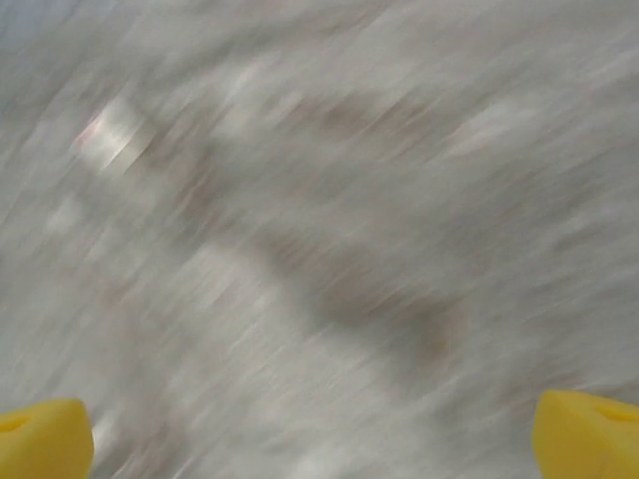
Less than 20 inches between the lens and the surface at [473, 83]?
yep

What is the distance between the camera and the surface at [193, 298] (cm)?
about 30.7 centimetres

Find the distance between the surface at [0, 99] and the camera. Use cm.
about 50.3 centimetres

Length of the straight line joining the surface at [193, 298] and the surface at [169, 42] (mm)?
about 253 millimetres

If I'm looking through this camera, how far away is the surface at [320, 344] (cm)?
about 26.6 centimetres

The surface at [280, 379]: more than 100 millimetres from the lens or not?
yep

